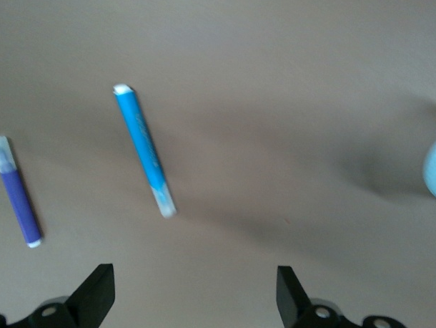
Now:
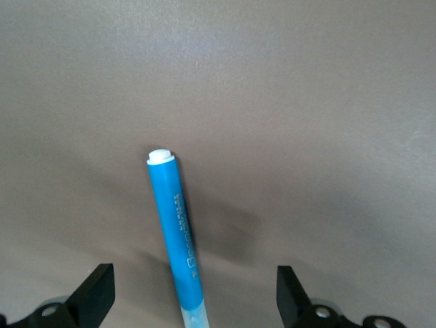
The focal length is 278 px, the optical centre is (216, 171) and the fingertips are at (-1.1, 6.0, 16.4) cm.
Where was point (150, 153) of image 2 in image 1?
[114, 86]
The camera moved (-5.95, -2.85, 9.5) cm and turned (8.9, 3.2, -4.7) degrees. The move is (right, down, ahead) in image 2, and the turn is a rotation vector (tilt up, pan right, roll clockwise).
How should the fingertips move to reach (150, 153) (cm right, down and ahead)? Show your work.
Match in image 1: (114, 86)
Lens distortion: small
With the camera's turn undone = (114, 86) rotated by (-8.9, -3.2, 4.7) degrees = (106, 122)
Parallax in x = 106 - 150 = -44 px
Pixels from centre = 106 - 216 = -110 px
Depth = (focal length * move right - pixels from centre * move ahead) / parallax = (278 * (-5.95) - (-110) * 9.5) / (-44) = (-1654.1 - (-1045)) / (-44) = -609.1 / (-44) = 13.8 cm
Right of the camera = (x - centre x) * depth / focal length = (150 - 216) * 13.8 / 278 = -3.3 cm
Down from the camera = (y - centre y) * depth / focal length = (153 - 171) * 13.8 / 278 = -0.9 cm
Offset = (right, down, depth) - fingertips = (-3.3, -0.9, 13.8) - (-1.1, 6.0, 16.4) = (-2.2, -6.9, -2.6) cm
Would the fingertips close on that exact spot? no
